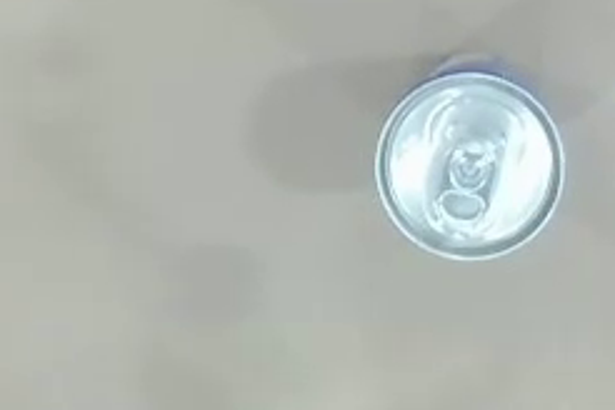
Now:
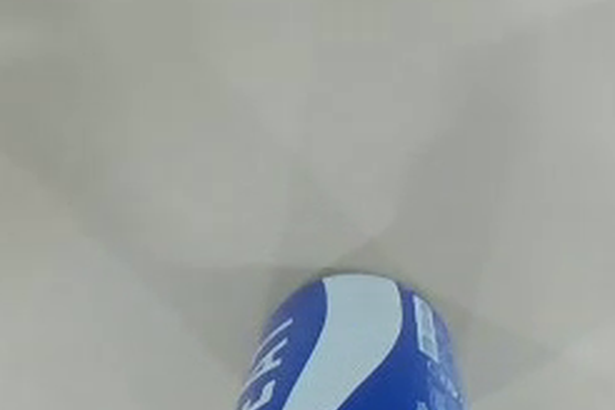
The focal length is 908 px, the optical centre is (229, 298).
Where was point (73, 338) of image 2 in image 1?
[290, 115]
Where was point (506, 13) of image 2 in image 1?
out of view
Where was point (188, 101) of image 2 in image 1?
out of view
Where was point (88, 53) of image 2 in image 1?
out of view
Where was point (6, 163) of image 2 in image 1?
[241, 6]
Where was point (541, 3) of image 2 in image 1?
out of view
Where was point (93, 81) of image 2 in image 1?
out of view
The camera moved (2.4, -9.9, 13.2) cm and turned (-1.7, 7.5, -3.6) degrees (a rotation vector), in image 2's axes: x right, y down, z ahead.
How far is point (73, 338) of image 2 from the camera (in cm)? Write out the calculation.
Match in image 1: (290, 115)
Lens distortion: small
With the camera's turn undone = (290, 115) rotated by (1.7, -7.5, 3.6) degrees = (183, 87)
Parallax in y = 87 - 338 = -251 px
Pixels from centre = 87 - 298 = -211 px
Depth = (focal length × move down - pixels from centre × move ahead) / parallax = (908 × (-9.9) - (-211) × 13.2) / (-251) = (-8989.2 - (-2785.2)) / (-251) = -6204 / (-251) = 24.7 cm
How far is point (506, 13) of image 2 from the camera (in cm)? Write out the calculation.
Match in image 1: out of view, so can't triangulate
Depth ≈ 19.9 cm
